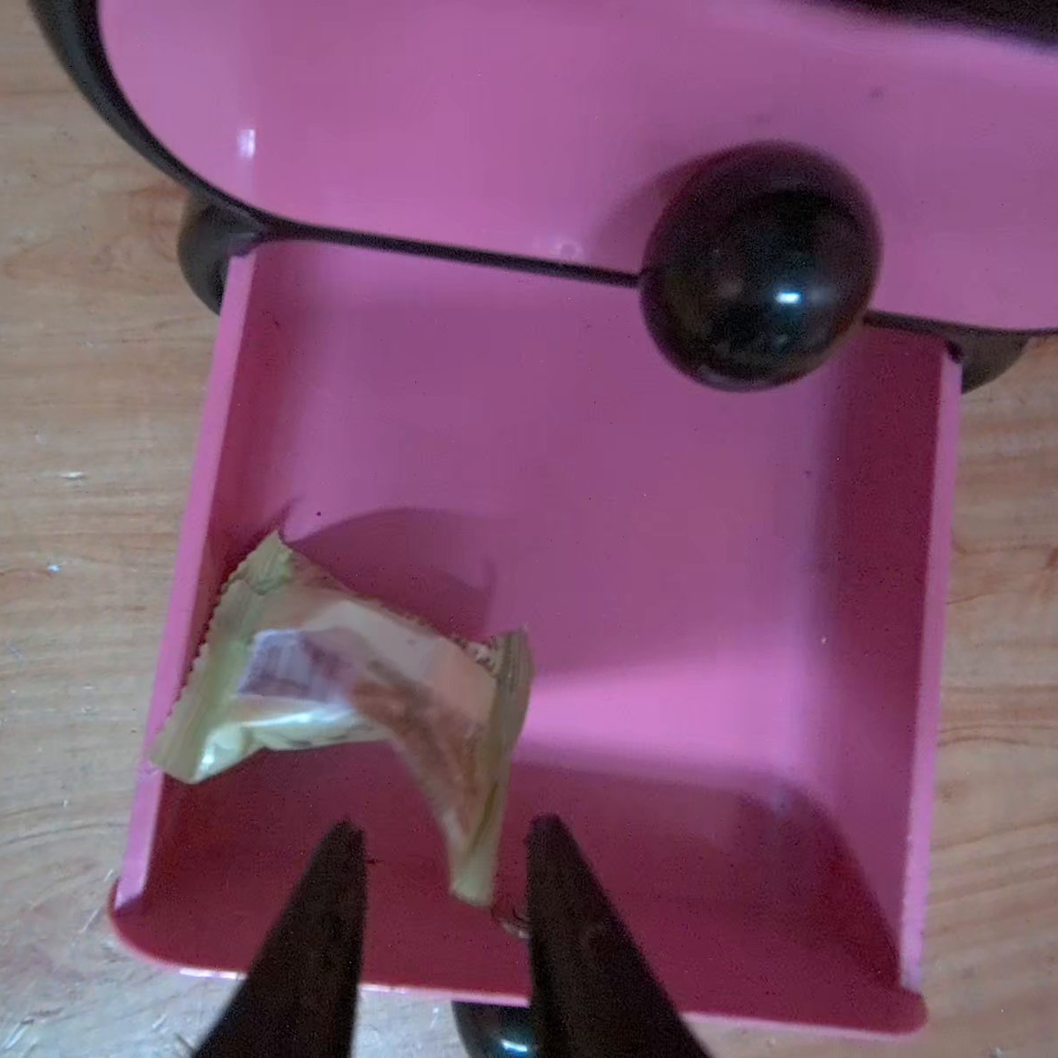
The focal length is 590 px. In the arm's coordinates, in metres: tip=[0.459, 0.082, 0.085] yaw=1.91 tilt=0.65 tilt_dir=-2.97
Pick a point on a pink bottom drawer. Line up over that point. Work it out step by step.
Pink bottom drawer: at (453, 420)
Spot straight below the gripper: (433, 811)
Offset right in the image ≈ 0.007 m
Offset up in the image ≈ 0.084 m
Image right, in the arm's axes = (cos(yaw), sin(yaw)) = (cos(1.91), sin(1.91)) = (-0.333, 0.943)
Image up, in the arm's axes = (-sin(yaw), cos(yaw)) = (-0.943, -0.333)
Move = offset right × image right + offset up × image up = 0.007 × (-0.333, 0.943) + 0.084 × (-0.943, -0.333) = (-0.082, -0.021) m
New position = tip + move = (0.459, 0.082) + (-0.082, -0.021) = (0.377, 0.061) m
Distance to move = √((-0.082)² + (-0.021)²) = 0.085 m
Lined up to begin with (within 0.02 m)? 0.085 ≥ 0.02, so no
